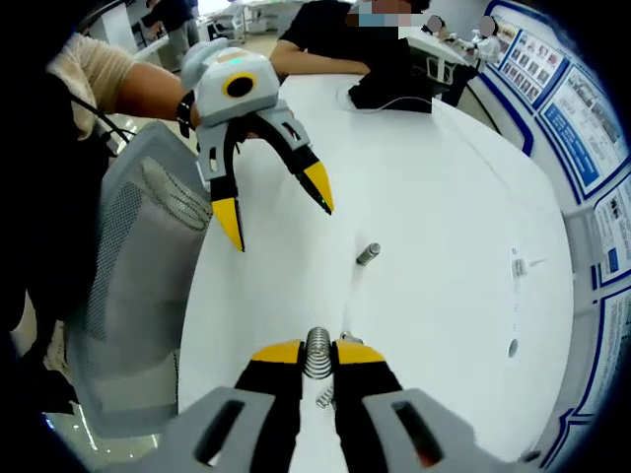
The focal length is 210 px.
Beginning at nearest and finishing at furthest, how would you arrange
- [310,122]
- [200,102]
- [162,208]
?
[200,102], [162,208], [310,122]

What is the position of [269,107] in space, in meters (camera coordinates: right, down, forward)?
(-0.049, -0.134, 0.169)

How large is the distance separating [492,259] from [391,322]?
0.818 ft

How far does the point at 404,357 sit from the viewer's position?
0.774 ft

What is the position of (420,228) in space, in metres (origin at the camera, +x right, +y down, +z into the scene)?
(0.159, -0.025, 0.299)

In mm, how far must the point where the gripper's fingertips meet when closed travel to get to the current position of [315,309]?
127

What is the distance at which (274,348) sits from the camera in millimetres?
89

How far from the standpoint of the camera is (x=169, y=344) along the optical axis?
0.270 meters

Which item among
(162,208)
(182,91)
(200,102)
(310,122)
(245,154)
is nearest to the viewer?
(200,102)

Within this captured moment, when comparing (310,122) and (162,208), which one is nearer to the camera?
(162,208)

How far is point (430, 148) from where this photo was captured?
0.366 m

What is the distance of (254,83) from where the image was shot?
124mm

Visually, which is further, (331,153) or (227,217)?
(331,153)

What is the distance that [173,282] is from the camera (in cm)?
26.7

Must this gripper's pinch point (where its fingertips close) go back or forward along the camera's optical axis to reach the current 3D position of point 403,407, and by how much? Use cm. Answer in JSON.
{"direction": "back", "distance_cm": 7.9}

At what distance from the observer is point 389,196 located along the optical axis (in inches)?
12.30

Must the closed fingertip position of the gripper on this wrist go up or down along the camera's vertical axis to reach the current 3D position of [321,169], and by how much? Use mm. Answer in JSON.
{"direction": "up", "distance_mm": 129}

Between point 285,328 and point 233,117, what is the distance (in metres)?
0.242

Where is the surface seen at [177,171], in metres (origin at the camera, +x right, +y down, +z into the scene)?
(-0.202, -0.103, 0.233)

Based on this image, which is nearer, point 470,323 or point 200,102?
point 200,102

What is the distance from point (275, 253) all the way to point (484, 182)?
1.570 feet

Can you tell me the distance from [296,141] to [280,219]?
0.130 m

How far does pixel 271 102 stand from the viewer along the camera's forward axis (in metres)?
0.162

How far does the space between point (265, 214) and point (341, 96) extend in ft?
1.164

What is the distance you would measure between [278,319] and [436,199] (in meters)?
0.320

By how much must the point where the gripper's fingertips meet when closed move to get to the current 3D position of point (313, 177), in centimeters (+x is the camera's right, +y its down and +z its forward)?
(-1.0, -12.1, 5.3)

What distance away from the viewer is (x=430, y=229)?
0.300m
